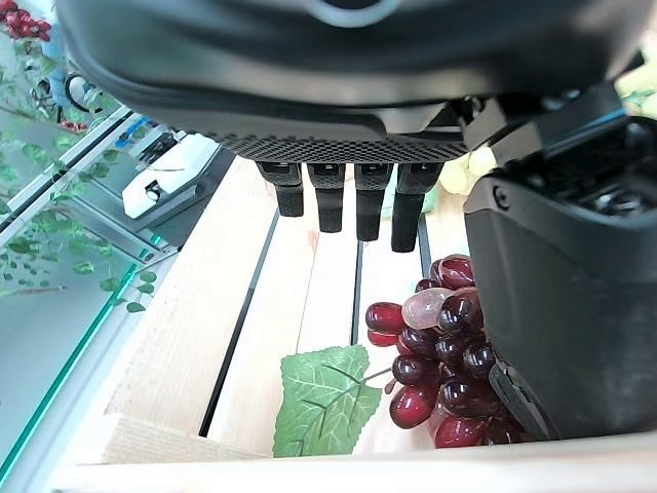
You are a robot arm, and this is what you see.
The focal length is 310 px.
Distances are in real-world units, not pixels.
* **pixel 125,455 → pixel 248,46 length:** 18.4 centimeters
* **larger camera distance pixel 125,455 or pixel 121,472:** pixel 125,455
* **lens-to-pixel 448,470 distance:** 6.7 centimeters
* **measured depth of pixel 348,87:** 5.1 centimeters
* **farther one between pixel 248,46 and pixel 472,193:** pixel 472,193
* **line length pixel 448,470 to pixel 472,193:** 6.0 centimeters
* **est. distance pixel 155,343 to pixel 121,472:** 8.6 centimeters
